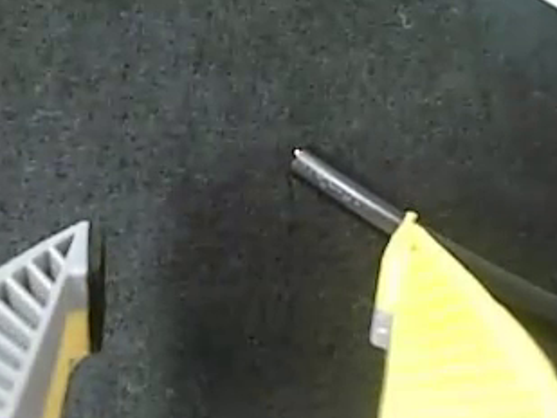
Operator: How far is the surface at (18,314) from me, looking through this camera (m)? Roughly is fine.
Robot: 0.11 m.
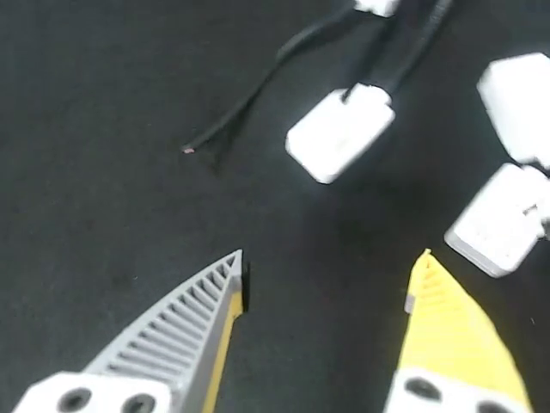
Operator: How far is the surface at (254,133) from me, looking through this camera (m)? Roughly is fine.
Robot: 0.20 m.
